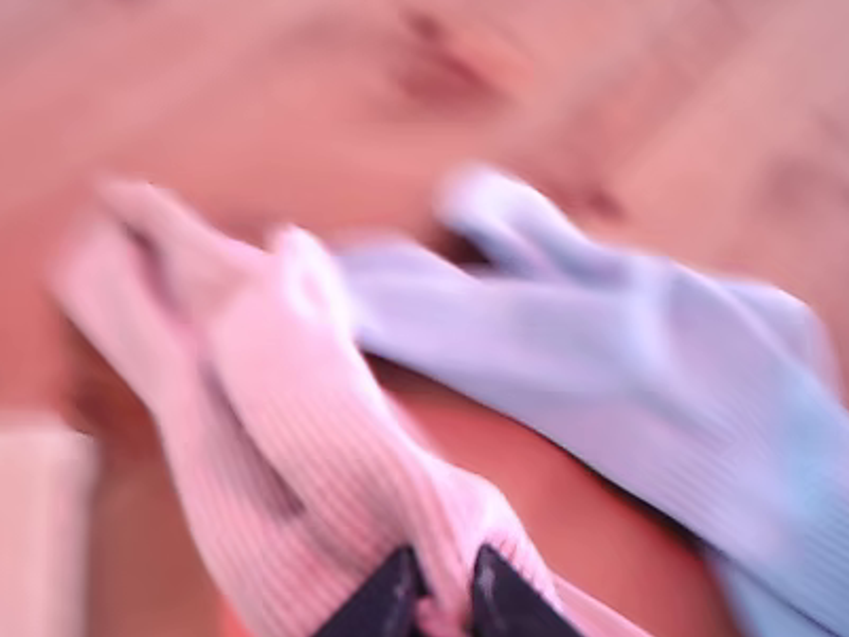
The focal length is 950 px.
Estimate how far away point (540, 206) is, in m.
0.337
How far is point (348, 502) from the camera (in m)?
0.148
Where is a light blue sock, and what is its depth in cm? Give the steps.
Location: (682, 379)
Edges: (630, 492), (791, 296)
Apparent size = sqrt((791 - 630)^2 + (492 - 296)^2) = 254 px
Real size ≈ 9.1 cm
Depth = focal length * real size / apparent size = 950 * 9.1 / 254 = 34.0 cm
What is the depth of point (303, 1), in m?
0.393
